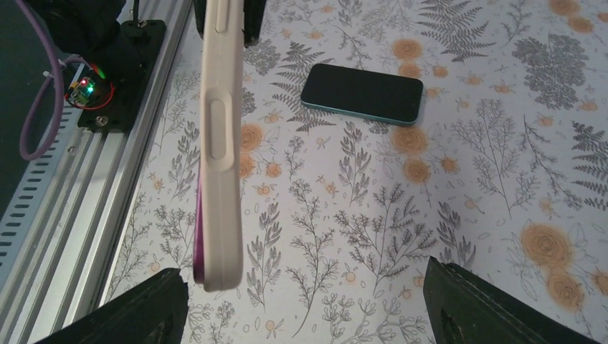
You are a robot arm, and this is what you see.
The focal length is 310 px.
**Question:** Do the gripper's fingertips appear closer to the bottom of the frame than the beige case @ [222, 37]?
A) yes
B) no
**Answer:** A)

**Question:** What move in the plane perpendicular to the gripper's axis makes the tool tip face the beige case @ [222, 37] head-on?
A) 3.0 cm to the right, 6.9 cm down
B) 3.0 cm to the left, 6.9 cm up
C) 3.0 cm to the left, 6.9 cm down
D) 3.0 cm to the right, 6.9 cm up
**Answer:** B)

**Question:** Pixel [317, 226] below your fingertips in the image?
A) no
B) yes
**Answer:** A)

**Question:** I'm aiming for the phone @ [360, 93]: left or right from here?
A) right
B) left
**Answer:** A)

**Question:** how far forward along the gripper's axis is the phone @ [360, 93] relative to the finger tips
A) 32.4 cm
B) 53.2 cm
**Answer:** A)

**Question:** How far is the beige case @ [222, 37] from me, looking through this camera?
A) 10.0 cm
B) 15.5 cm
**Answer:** A)

